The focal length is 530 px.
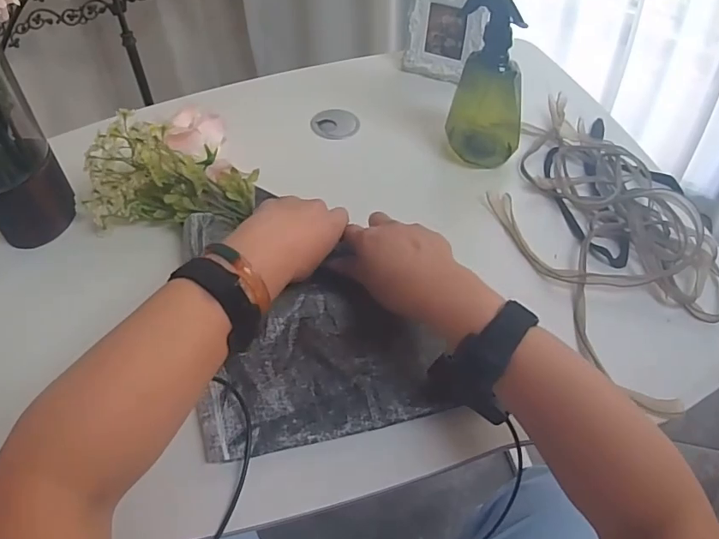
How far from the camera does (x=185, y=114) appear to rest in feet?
1.732

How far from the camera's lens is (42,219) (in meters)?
0.468

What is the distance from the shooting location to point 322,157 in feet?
1.858

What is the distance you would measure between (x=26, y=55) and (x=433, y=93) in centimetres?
92.3

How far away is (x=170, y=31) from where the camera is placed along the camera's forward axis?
1.231 m

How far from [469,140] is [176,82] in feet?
3.306

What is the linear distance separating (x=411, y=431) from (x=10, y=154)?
1.476 feet

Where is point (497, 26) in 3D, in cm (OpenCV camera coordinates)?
(14.9, -23.5, 47.0)

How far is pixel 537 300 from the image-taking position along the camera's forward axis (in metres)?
0.483

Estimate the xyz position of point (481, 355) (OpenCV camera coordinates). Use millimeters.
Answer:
(80, 53, 329)

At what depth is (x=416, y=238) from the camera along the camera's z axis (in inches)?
15.83

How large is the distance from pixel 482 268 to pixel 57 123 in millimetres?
1153

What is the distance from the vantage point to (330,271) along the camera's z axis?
44.9 cm

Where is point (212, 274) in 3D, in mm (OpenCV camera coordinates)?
(-91, 3, 317)

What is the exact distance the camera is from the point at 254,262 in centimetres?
33.9

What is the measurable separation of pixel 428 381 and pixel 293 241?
148 mm

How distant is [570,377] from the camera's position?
0.303 m
